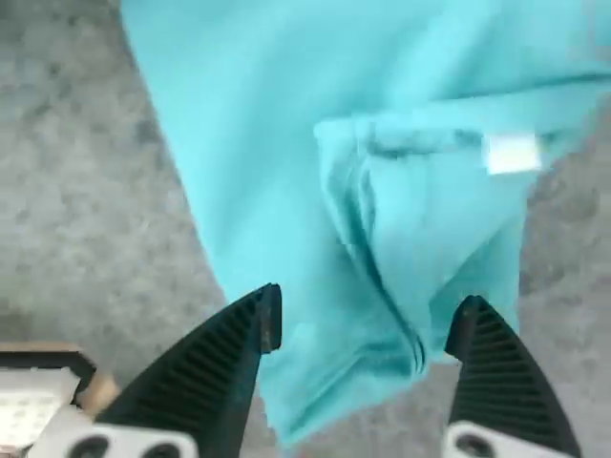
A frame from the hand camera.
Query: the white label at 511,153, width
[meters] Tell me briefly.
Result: The white label at 511,153 measures 0.014 meters across.
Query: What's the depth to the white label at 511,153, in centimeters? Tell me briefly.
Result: The distance from the camera to the white label at 511,153 is 15.2 centimeters.
